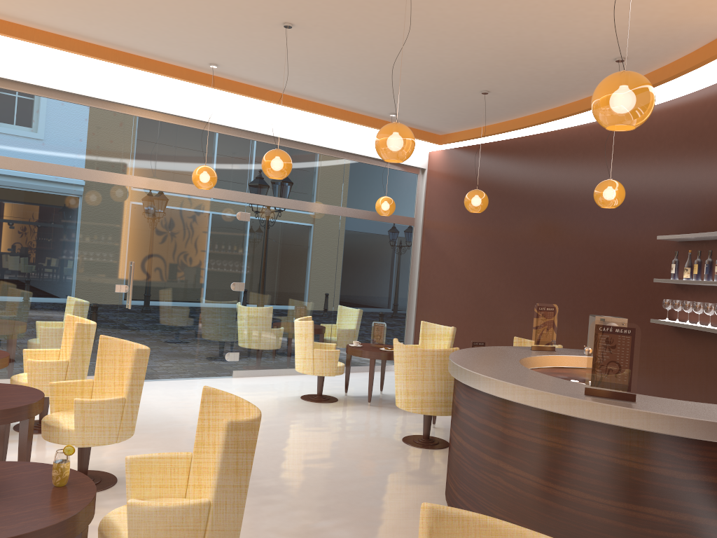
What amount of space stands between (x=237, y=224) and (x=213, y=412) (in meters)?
5.83

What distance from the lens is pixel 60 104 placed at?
7.37 meters

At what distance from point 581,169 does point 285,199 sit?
163 inches

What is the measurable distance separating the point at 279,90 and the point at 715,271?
566 centimetres

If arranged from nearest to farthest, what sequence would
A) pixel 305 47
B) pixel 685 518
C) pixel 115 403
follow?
pixel 685 518 → pixel 115 403 → pixel 305 47

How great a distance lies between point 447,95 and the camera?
798cm

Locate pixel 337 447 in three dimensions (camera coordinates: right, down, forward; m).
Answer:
(-0.20, 1.68, 5.82)

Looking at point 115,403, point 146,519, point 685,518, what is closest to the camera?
point 146,519

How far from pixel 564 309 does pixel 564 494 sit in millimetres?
5111

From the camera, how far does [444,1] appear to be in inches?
207

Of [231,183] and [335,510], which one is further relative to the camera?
[231,183]

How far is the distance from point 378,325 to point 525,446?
4.70 m

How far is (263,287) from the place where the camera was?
9.07m

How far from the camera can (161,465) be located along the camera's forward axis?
3.14 m

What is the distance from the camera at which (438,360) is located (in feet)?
19.3

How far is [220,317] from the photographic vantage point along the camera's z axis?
28.5ft

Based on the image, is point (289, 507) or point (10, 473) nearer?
point (10, 473)

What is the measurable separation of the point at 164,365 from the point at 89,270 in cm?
157

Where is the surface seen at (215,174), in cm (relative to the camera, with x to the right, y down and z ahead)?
(-172, -114, 744)

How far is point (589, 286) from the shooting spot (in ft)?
25.6

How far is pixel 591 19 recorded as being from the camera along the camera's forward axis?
537cm

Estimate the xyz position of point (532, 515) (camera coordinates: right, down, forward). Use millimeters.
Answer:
(972, 1375, 3470)
